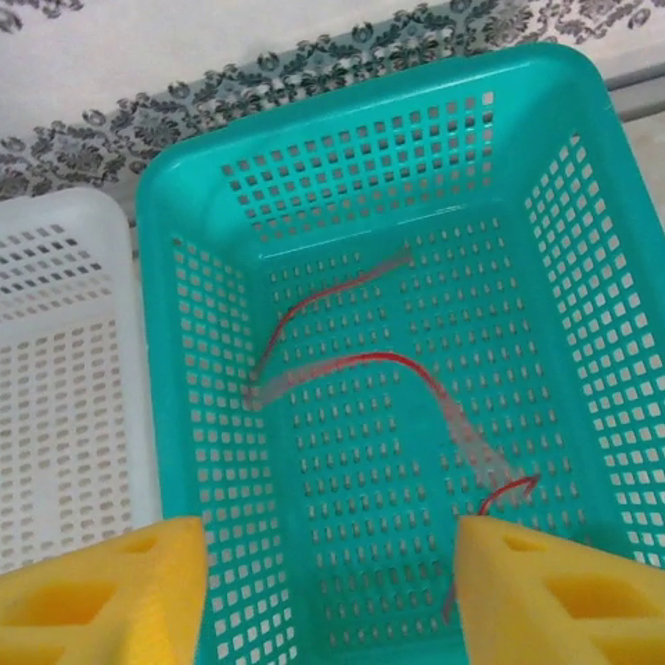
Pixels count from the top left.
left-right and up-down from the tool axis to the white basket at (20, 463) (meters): 0.225 to the left; 0.183 down
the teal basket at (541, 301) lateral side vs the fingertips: right
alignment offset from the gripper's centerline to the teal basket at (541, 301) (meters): 0.139 to the right; 0.059 down
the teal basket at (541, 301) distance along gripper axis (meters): 0.259
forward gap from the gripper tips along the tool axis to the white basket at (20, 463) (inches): 9.8
